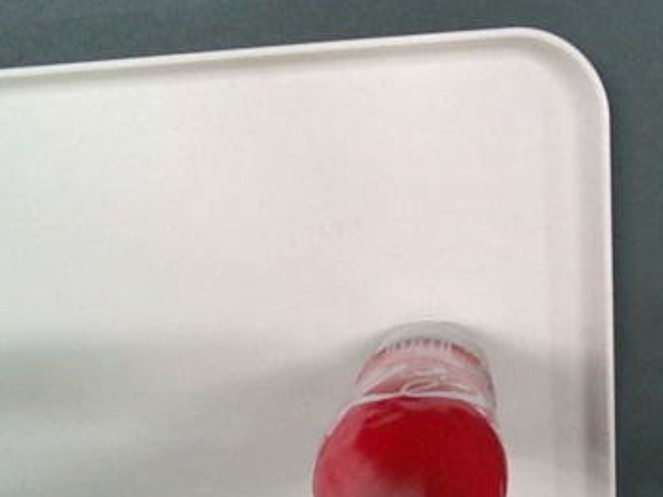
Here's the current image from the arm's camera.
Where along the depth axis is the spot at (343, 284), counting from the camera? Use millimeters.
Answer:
304 millimeters.
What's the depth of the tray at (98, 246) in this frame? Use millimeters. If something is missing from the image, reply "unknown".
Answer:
319 millimeters.
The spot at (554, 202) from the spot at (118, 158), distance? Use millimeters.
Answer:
174 millimeters.
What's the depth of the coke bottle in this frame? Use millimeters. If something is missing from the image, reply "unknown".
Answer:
164 millimeters.
